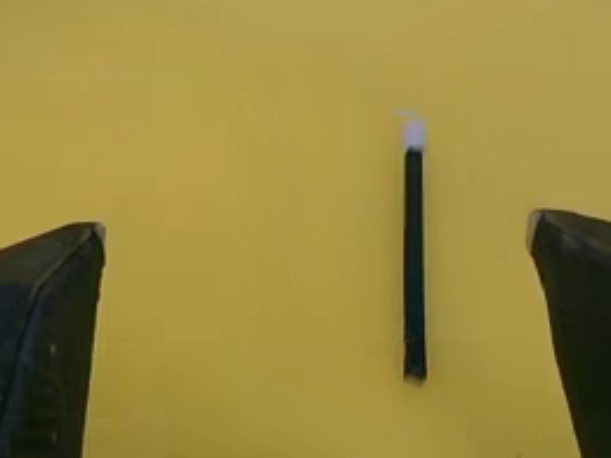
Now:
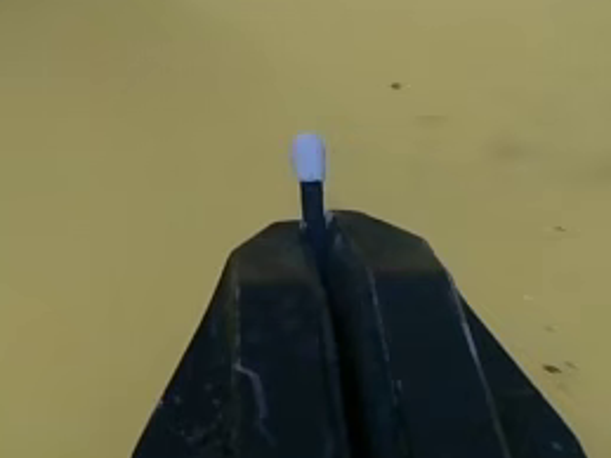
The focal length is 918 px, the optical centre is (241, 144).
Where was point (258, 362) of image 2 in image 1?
on the gripper
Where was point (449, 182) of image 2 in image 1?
out of view
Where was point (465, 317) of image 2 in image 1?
on the gripper
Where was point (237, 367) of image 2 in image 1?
on the gripper
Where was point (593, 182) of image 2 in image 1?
out of view
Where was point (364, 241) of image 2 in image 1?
on the gripper
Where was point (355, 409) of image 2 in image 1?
on the gripper
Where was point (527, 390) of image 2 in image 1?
on the gripper
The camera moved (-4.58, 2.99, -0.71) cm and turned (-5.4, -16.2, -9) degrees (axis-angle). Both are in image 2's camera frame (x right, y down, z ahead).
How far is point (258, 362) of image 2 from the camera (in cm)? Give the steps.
In image 1: it moves with the camera, so can't triangulate
Estimated depth ≈ 6.8 cm
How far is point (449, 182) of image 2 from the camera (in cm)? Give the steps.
In image 1: out of view, so can't triangulate
Estimated depth ≈ 13.3 cm
